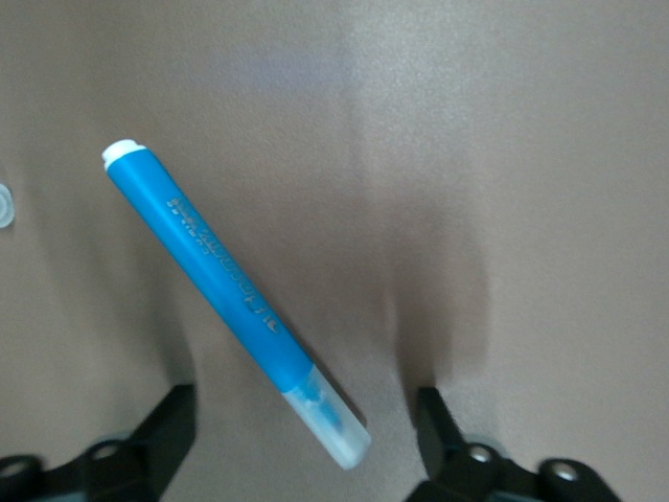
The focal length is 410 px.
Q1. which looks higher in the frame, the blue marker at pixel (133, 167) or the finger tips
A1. the blue marker at pixel (133, 167)

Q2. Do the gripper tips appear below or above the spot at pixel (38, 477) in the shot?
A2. above

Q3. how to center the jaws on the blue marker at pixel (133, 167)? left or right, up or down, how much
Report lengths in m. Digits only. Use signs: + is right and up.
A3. (-0.051, 0.090)

